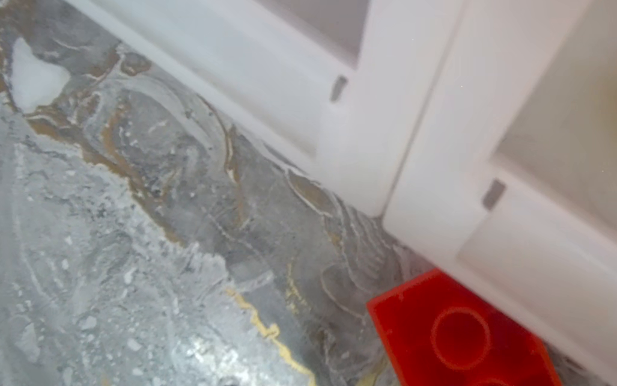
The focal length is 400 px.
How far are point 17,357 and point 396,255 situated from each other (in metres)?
0.123

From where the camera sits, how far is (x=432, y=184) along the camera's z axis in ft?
0.206

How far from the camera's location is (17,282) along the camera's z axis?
155 millimetres

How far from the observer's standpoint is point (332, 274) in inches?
4.64

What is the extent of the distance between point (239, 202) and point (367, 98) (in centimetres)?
7.4

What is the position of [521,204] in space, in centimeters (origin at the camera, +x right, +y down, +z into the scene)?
(3.3, 0.2, 5.6)

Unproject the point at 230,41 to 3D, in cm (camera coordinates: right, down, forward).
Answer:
(-1.3, -2.6, 8.1)

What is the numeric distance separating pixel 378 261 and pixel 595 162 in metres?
0.063

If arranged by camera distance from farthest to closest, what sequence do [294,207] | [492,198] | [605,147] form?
[294,207], [605,147], [492,198]

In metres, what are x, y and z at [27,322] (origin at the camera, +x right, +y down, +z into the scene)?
(-0.082, 0.037, 0.154)

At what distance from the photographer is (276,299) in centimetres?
12.4

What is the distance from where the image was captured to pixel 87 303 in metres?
0.146

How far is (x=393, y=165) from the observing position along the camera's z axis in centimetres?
6.5

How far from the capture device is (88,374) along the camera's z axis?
0.483 feet

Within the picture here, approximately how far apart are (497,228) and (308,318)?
0.072 m

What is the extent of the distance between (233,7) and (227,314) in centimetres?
8.3

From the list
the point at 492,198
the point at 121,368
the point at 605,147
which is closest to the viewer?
the point at 492,198

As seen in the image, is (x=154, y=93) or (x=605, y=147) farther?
(x=154, y=93)

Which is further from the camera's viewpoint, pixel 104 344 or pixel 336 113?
pixel 104 344

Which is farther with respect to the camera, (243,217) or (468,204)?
(243,217)

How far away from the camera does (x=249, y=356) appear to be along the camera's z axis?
0.420 ft

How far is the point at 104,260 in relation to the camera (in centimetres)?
14.4

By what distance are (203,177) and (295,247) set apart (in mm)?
34
